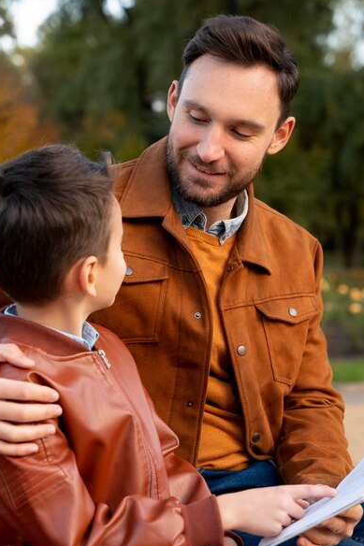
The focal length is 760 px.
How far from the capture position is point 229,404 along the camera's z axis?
2348 millimetres

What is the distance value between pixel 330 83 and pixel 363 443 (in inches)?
484

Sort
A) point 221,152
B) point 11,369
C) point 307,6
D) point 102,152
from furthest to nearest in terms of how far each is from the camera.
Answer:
point 307,6 → point 221,152 → point 102,152 → point 11,369

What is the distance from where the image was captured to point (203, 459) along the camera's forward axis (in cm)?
226

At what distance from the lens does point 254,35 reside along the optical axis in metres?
2.39

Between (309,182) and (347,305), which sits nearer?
(347,305)

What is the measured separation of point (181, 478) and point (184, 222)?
0.87 meters

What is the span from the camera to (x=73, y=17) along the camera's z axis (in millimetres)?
17522

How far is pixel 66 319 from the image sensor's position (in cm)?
172

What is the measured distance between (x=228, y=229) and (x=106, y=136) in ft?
51.2

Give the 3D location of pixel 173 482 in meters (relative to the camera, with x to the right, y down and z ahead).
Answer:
(-0.02, 0.51, 1.85)

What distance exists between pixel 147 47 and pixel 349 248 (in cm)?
884

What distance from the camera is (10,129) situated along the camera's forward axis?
8.03 metres

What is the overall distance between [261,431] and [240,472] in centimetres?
14

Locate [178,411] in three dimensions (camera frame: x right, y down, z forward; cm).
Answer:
(-1, 41, 223)

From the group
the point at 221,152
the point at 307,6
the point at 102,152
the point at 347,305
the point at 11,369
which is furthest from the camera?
the point at 307,6

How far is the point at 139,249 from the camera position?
7.55ft

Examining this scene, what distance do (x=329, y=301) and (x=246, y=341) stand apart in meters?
7.15

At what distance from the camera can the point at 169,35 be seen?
14.8 m

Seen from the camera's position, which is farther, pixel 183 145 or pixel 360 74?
pixel 360 74

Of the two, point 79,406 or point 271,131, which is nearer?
point 79,406

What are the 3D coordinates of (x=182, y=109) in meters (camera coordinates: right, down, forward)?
(0.00, -0.51, 2.38)

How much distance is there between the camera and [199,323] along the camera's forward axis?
2261 mm
